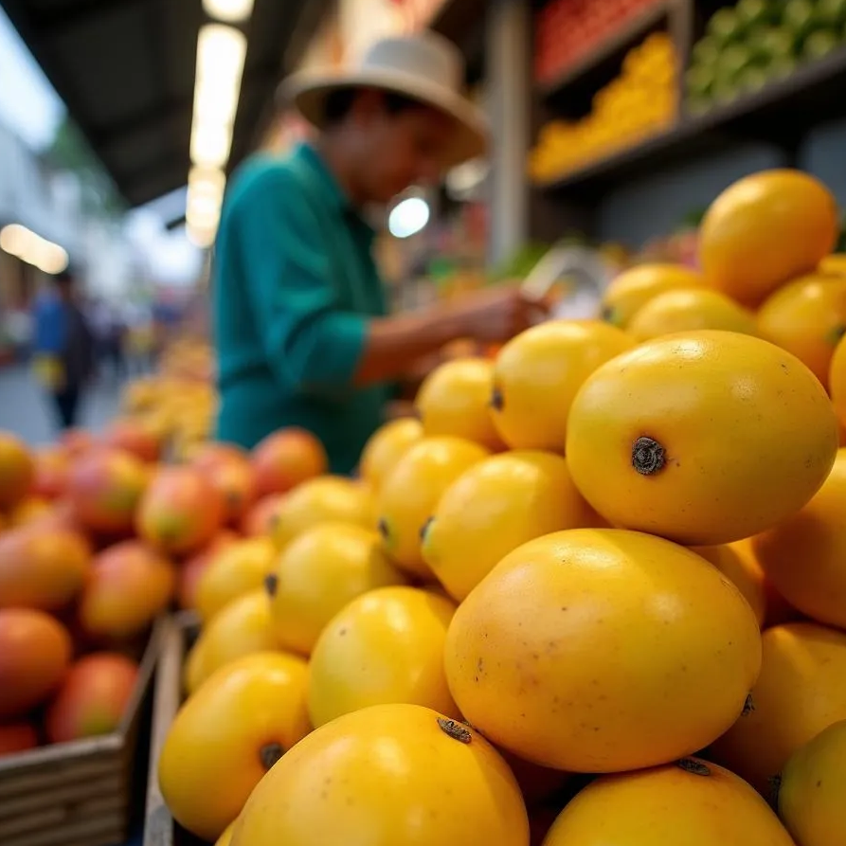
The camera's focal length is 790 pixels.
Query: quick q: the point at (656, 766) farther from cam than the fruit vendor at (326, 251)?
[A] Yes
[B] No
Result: B
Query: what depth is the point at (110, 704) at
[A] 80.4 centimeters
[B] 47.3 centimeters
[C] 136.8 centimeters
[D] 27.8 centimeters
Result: A
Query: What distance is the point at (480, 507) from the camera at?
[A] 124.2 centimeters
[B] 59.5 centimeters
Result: B
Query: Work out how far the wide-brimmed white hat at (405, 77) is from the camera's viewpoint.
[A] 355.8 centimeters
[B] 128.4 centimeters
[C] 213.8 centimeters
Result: B
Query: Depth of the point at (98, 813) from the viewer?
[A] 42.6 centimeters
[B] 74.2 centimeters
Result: B
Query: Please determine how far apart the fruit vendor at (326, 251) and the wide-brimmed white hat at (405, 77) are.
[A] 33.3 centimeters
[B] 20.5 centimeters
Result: A
